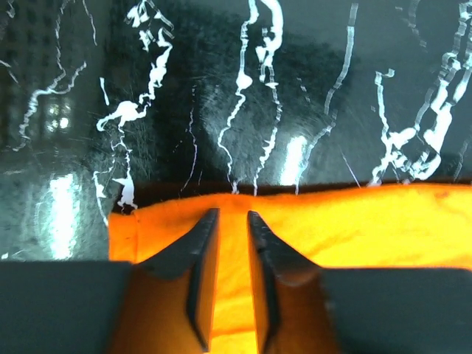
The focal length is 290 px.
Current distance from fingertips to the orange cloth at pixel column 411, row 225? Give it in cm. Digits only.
14.4

